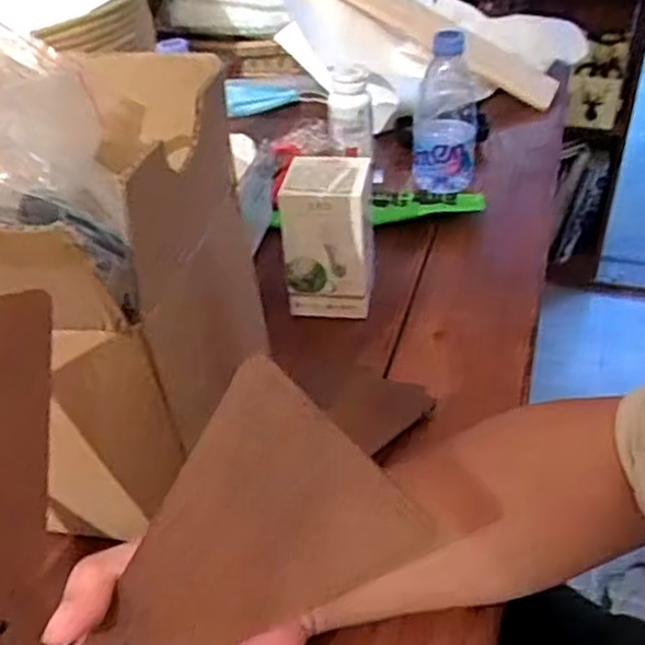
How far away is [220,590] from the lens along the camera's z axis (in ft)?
0.970

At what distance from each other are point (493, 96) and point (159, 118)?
1.953ft

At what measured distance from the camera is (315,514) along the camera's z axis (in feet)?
0.947

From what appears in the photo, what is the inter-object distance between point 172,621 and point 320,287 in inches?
13.88

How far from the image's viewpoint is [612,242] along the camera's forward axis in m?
1.838

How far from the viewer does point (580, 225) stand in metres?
1.663

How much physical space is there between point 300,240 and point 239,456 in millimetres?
330

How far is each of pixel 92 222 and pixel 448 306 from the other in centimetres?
35.4

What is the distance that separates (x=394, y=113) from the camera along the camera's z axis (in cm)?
87.4

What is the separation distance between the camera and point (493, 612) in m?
0.403

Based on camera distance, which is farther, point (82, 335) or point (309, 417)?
point (82, 335)

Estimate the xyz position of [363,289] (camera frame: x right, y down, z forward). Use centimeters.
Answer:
(3.4, -2.7, 61.1)

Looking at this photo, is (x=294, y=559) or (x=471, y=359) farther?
(x=471, y=359)

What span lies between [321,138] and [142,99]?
1.511 ft

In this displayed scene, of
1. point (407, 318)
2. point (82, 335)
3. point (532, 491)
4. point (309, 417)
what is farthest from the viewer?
point (407, 318)

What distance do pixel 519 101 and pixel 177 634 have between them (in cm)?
82.1

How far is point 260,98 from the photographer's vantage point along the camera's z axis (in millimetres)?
959

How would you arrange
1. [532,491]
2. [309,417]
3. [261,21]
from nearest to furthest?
[309,417] → [532,491] → [261,21]

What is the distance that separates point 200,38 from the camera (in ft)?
3.189

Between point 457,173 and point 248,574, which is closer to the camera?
point 248,574

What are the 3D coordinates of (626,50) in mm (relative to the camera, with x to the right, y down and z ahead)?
(606, -540, 1461)

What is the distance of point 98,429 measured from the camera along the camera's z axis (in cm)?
39.3

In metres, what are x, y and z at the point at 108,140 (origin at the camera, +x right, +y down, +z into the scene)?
(-0.134, -0.114, 0.466)
